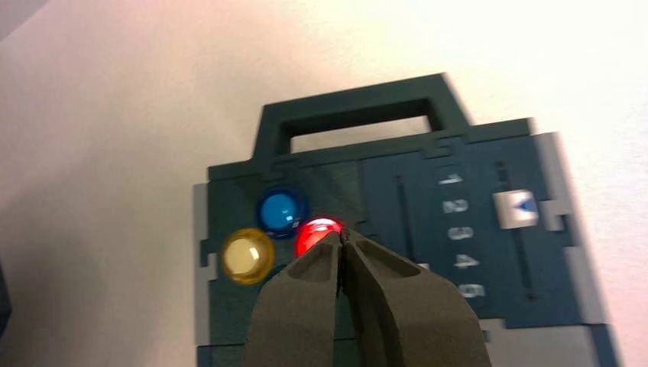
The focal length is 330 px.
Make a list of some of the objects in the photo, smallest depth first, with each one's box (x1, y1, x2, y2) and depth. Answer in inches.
dark task board: [196, 74, 617, 367]; 7.1 in
yellow button: [221, 228, 274, 284]; 7.4 in
blue button: [260, 193, 296, 230]; 7.4 in

